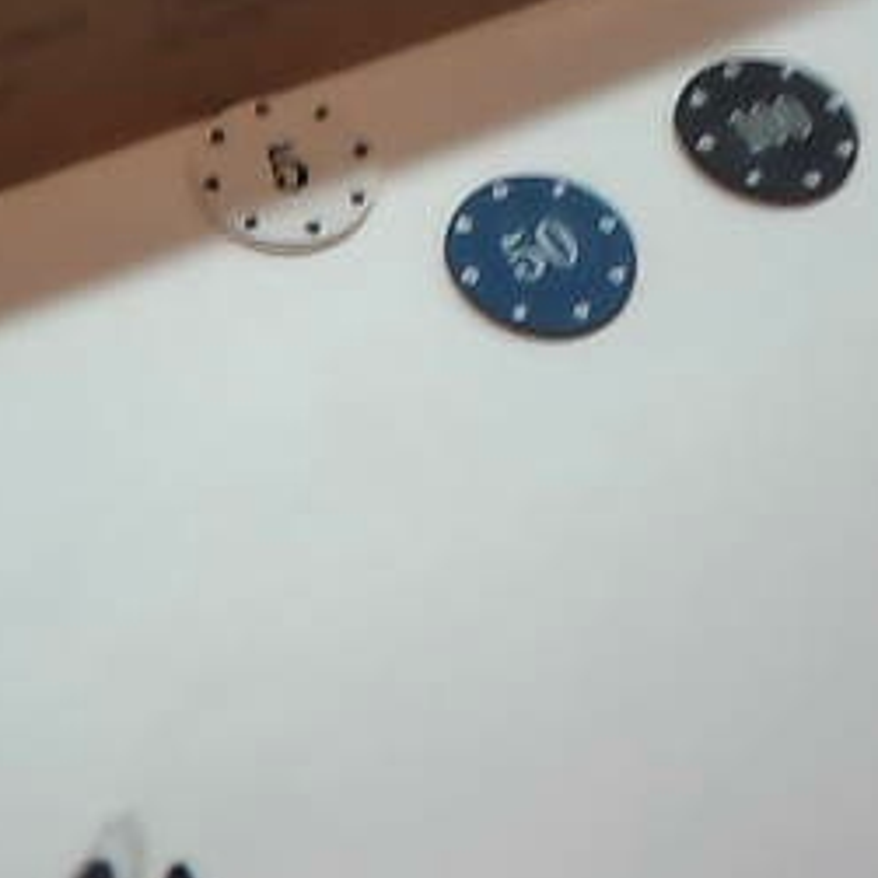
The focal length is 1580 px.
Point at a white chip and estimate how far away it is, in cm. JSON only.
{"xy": [281, 176], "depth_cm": 31.8}
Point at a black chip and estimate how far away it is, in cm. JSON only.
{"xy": [764, 131], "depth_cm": 33.5}
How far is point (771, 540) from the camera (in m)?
0.28
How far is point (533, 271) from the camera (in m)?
0.31
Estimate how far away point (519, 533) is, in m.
0.28
